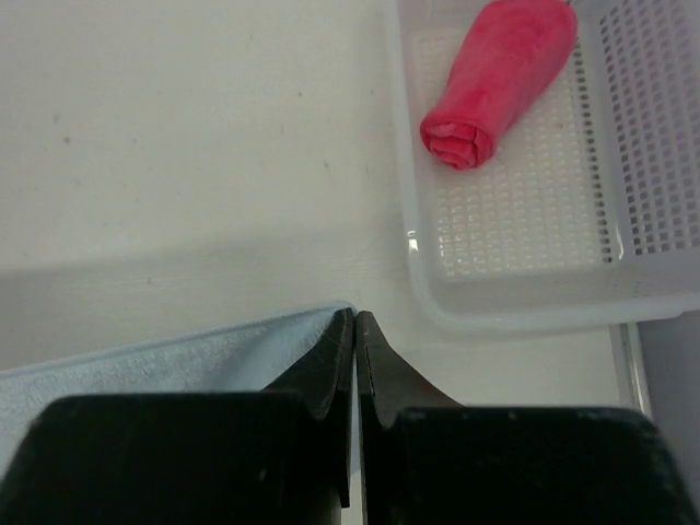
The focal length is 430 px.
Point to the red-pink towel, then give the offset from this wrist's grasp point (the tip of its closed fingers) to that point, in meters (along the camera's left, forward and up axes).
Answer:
(499, 77), offset (-0.121, 0.215, 0.182)

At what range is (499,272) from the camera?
1.411 ft

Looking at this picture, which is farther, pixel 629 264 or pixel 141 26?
pixel 141 26

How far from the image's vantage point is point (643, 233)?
40.7 centimetres

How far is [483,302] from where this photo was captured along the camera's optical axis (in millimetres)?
409

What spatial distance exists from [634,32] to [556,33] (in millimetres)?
93

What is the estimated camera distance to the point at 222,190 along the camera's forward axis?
0.440m

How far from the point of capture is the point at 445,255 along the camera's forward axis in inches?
17.03

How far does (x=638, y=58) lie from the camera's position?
0.404 metres

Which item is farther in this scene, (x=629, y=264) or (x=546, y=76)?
(x=629, y=264)

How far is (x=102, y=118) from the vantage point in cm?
44.7

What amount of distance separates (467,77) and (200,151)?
272 millimetres

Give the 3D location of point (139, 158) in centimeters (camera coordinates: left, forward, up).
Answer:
(22.8, 44.3, 11.6)

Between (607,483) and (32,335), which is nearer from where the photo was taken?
(607,483)

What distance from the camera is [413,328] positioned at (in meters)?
0.428

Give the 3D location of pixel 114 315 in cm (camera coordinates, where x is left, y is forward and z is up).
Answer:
(24.6, 42.8, -4.6)

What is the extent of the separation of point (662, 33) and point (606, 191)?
0.473 ft

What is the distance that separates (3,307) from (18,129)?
0.186m

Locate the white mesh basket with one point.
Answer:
[525, 305]
